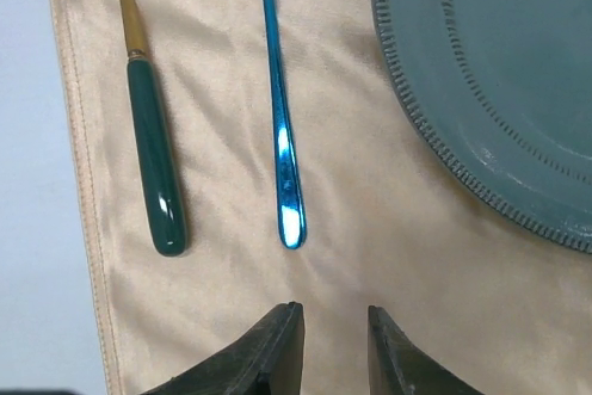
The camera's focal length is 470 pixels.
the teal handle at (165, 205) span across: 1.4 centimetres.
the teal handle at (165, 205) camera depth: 19.2 centimetres.
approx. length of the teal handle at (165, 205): 8.1 centimetres.
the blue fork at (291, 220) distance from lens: 19.8 centimetres.
